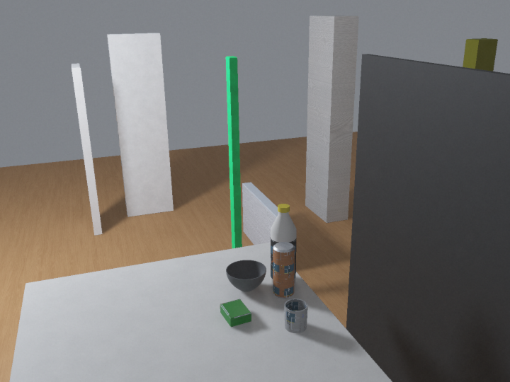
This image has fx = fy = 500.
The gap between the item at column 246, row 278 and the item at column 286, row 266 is 2 cm.
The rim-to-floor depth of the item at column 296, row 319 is 5 cm.
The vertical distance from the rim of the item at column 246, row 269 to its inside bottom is 5 cm.
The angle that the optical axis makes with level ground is 20°.
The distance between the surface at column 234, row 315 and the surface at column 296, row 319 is 14 cm.
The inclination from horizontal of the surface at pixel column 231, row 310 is 0°.
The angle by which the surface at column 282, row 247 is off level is 2°.
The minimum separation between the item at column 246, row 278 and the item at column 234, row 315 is 4 cm.
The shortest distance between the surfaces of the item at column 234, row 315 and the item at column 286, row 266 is 10 cm.
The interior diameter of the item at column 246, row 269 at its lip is 10 cm.
